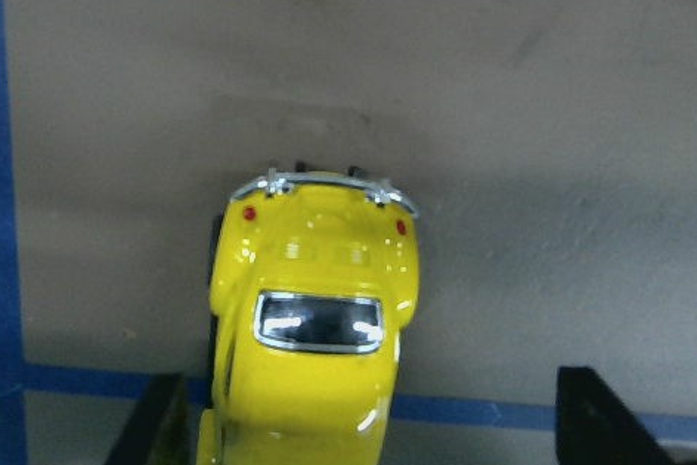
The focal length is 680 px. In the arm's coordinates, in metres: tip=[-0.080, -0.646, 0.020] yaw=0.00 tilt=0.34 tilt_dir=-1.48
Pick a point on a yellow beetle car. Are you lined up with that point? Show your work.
Yellow beetle car: pixel (316, 263)
Where the gripper would land: (369, 396)
Gap right in the picture ≈ -0.012 m
Gap up in the picture ≈ 0.040 m
Picture right, in the arm's axes = (cos(yaw), sin(yaw)) = (cos(0.00), sin(0.00)) = (1.000, 0.000)
Picture up, in the arm's axes = (-sin(yaw), cos(yaw)) = (0.000, 1.000)
Move = gap right * picture right + gap up * picture up = -0.012 * (1.000, 0.000) + 0.040 * (0.000, 1.000) = (-0.012, 0.040) m
New position = tip + move = (-0.080, -0.646) + (-0.012, 0.040) = (-0.092, -0.606) m
Length of the move = sqrt((-0.012)^2 + 0.040^2) = 0.042 m
Lined up (within 0.02 m)? 0.042 >= 0.02, so no
